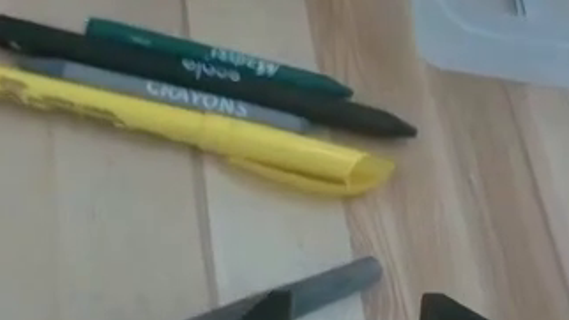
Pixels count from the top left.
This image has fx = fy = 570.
How far from the camera would you say the spot at <244, 276> is?
(a) 64 millimeters (b) 168 millimeters (c) 271 millimeters (d) 104 millimeters
-> (b) 168 millimeters
What's the straight distance from the spot at <536, 204> over to the spot at <265, 152>?
(a) 103 millimeters (b) 398 millimeters (c) 202 millimeters (d) 784 millimeters
-> (a) 103 millimeters
Next: the spot at <265, 152> or the spot at <409, 64>, which is closer to the camera?
(a) the spot at <409, 64> (b) the spot at <265, 152>
-> (b) the spot at <265, 152>
Tell me the distance from the viewpoint to the spot at <536, 204>.
(a) 206 millimeters (b) 124 millimeters
-> (a) 206 millimeters
How much is the distance from the spot at <124, 297> to the spot at <195, 220>?
(a) 19 millimeters (b) 30 millimeters
-> (b) 30 millimeters
